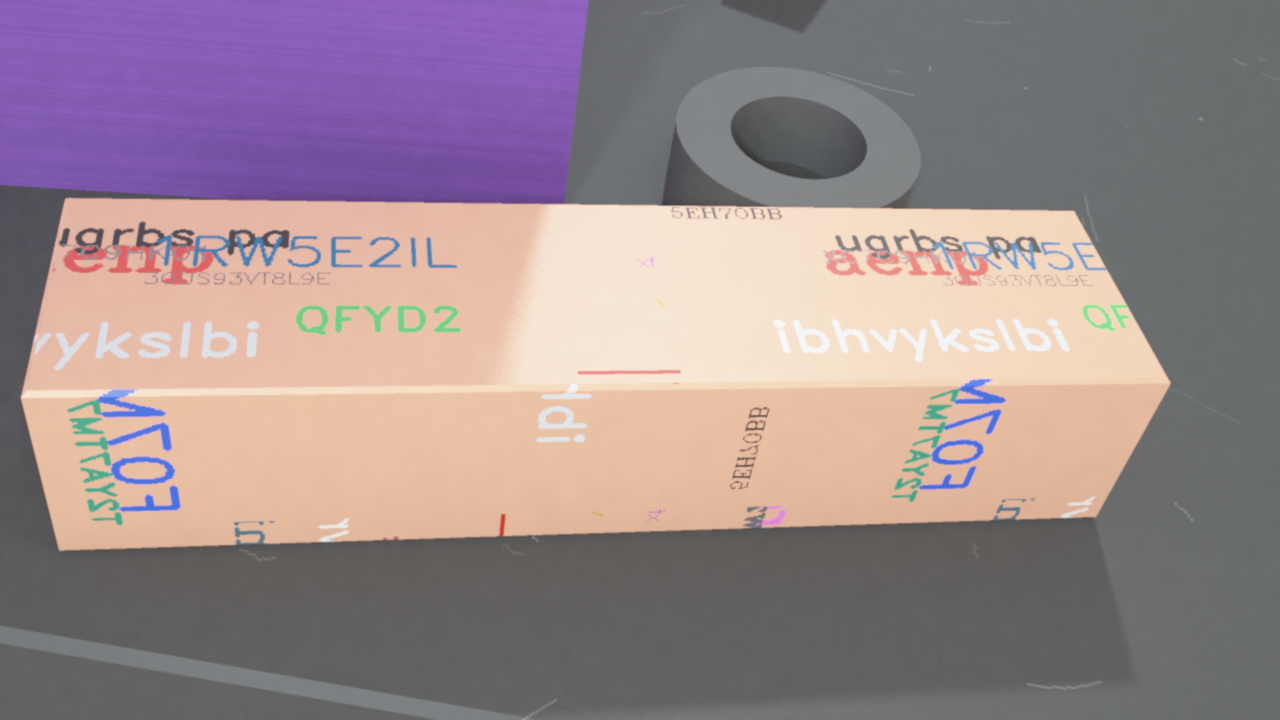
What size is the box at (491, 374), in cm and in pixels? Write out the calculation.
Physical size ≈ 19.1 cm
Opposite edges: (26, 374), (1165, 374)
Size in the image = 1165 - 26 = 1139 px
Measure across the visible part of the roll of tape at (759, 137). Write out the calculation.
Physical size ≈ 5.8 cm
Opposite edges: (673, 136), (915, 139)
Size in the image = √((915 - 673)² + (139 - 136)²) = 242 px
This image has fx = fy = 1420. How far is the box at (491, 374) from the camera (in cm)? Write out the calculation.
Depth = focal length · physical size / size in the image = 1420 · 19.1 / 1139 = 23.8 cm
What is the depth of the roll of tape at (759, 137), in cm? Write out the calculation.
Depth = focal length · physical size / size in the image = 1420 · 5.8 / 242 = 34.0 cm
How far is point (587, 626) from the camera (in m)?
0.245
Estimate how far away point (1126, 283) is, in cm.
33.4
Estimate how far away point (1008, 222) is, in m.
0.279
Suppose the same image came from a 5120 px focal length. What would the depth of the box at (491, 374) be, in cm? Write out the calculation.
Depth = focal length · physical size / size in the image = 5120 · 19.1 / 1139 = 85.9 cm
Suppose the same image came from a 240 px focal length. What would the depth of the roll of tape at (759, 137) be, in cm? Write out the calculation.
Depth = focal length · physical size / size in the image = 240 · 5.8 / 242 = 5.8 cm
